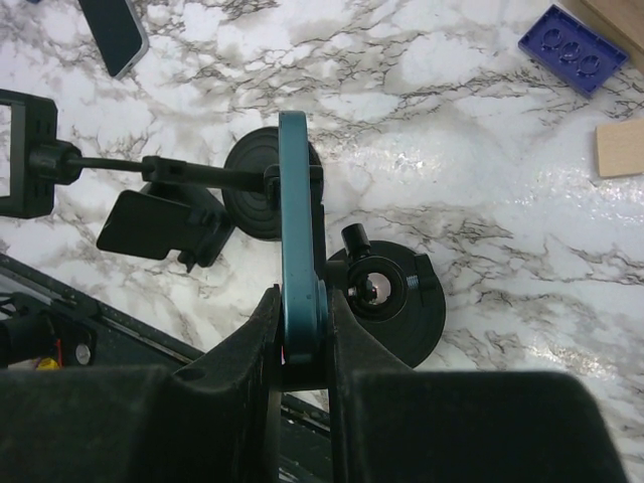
> distance camera the spot at pixel (116, 29)
47.2 centimeters
> Is the camera more than 23 centimeters away from the spot at pixel (508, 290)? True or false?
true
> Which is further into the scene, the spot at pixel (245, 64) or the spot at pixel (488, 194)?
the spot at pixel (245, 64)
> Which is the closer of the two, the spot at pixel (207, 210) or the spot at pixel (457, 115)?
the spot at pixel (457, 115)
